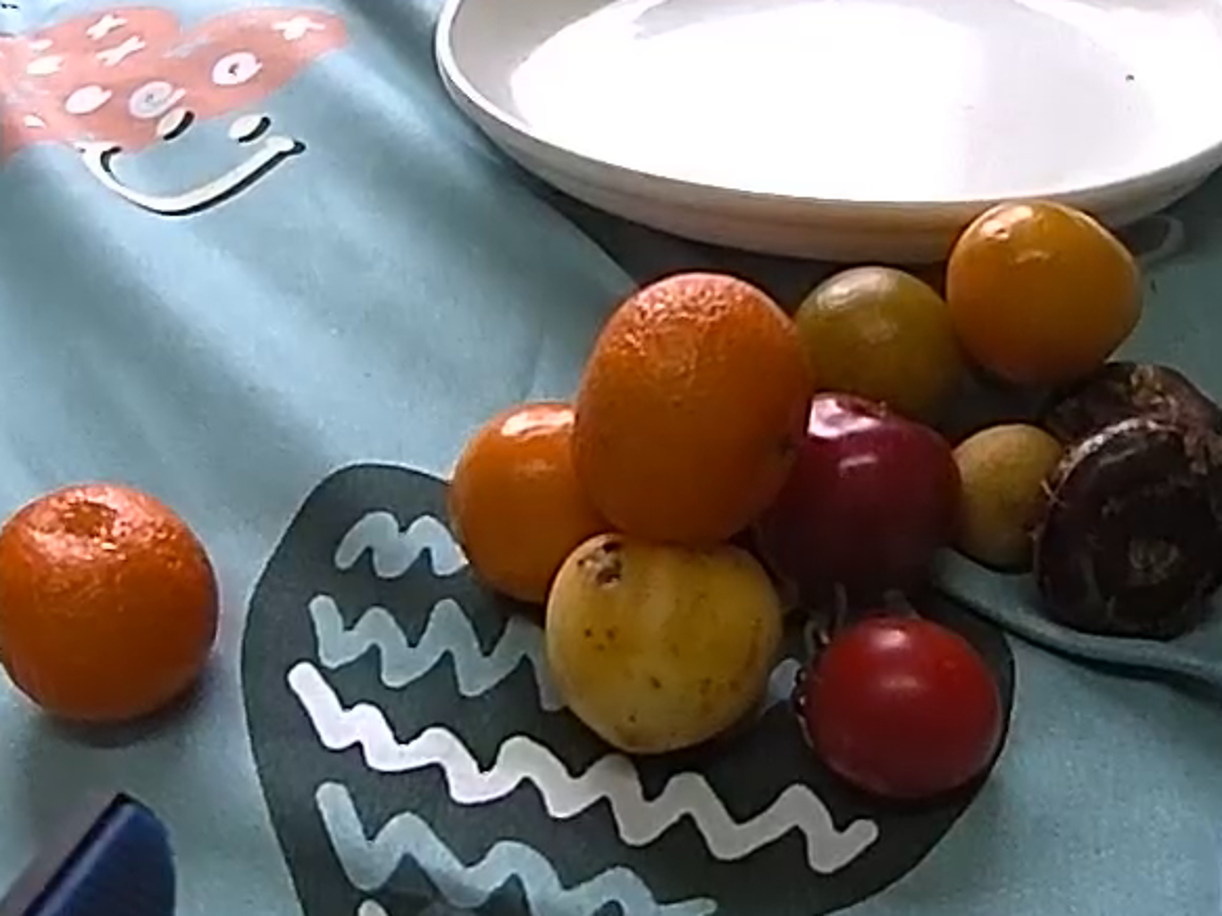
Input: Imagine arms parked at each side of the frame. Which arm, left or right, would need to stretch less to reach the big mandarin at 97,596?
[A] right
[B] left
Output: B
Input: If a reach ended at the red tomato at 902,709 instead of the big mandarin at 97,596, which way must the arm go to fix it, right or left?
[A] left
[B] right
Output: A
